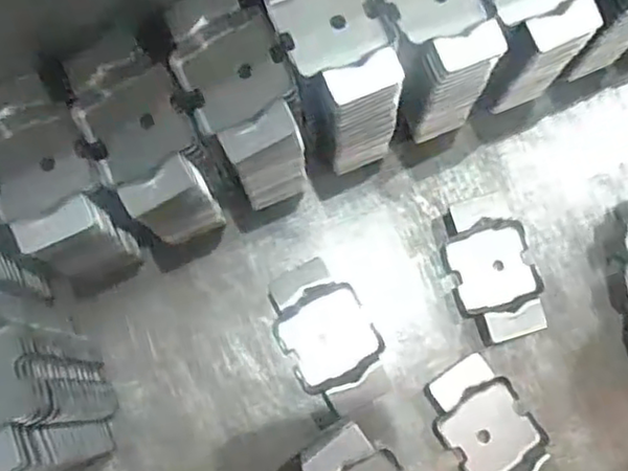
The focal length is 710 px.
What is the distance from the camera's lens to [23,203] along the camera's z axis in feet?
1.214

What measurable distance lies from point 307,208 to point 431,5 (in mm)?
153

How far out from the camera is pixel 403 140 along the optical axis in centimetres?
47.0

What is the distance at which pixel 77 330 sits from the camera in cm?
44.5

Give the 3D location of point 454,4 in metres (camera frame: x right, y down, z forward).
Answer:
(0.074, -0.122, 0.372)

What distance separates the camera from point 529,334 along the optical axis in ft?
1.413

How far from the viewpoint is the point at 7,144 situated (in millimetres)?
372

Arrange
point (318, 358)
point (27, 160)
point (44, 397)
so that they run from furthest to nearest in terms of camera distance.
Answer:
point (318, 358)
point (27, 160)
point (44, 397)

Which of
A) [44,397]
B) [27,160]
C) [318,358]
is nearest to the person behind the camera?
[44,397]

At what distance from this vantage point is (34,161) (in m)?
0.373

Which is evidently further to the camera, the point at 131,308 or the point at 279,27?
the point at 131,308

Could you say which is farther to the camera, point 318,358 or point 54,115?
point 318,358

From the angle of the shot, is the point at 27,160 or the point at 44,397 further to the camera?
the point at 27,160

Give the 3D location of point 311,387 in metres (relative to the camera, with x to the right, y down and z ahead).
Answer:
(-0.002, 0.093, 0.434)

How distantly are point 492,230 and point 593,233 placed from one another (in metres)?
0.069

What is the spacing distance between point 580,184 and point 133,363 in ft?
1.028

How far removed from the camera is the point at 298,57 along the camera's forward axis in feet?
1.160

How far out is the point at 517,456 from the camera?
1.389 feet

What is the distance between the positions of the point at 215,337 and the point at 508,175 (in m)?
0.219

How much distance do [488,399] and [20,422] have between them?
10.46 inches

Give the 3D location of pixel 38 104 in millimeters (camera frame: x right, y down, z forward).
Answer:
(-144, -69, 374)

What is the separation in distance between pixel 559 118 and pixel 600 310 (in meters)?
0.131

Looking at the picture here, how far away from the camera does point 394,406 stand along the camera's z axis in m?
0.439
